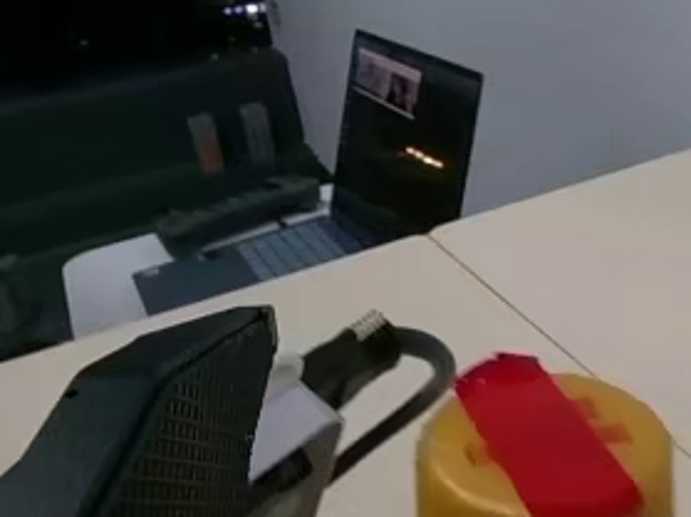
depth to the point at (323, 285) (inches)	25.9
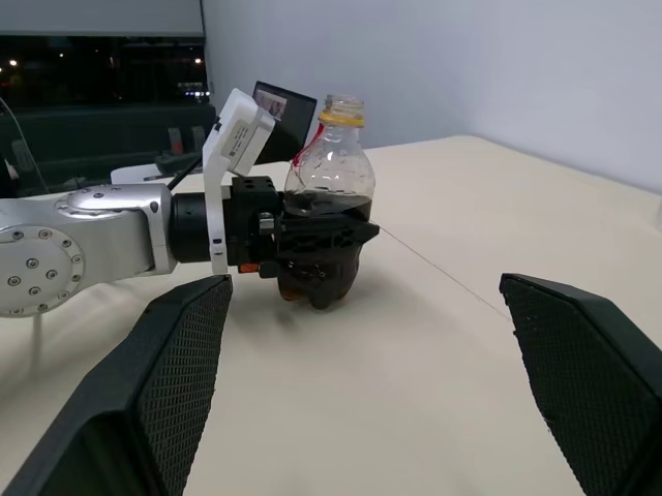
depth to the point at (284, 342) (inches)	11.1
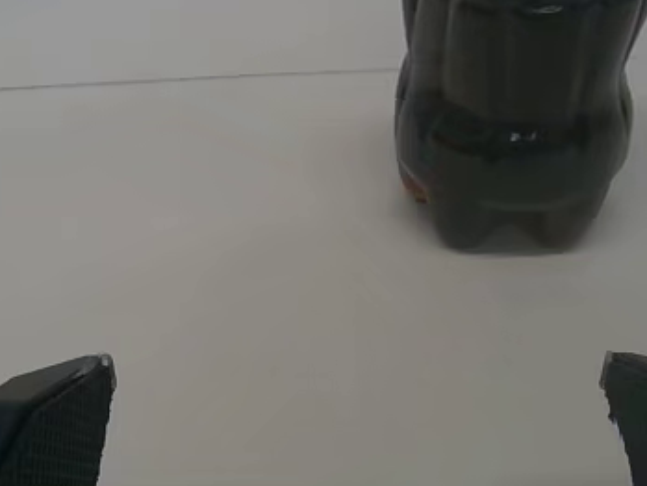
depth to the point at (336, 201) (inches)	8.7
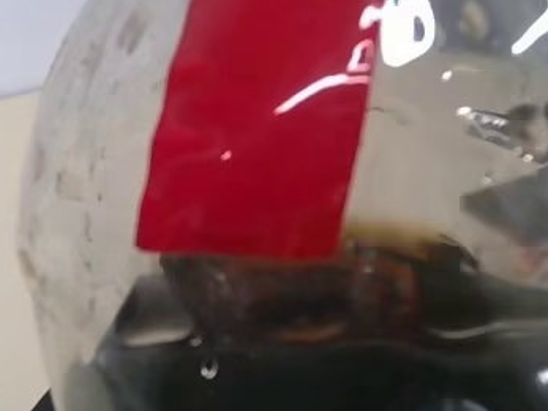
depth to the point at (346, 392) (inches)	3.1
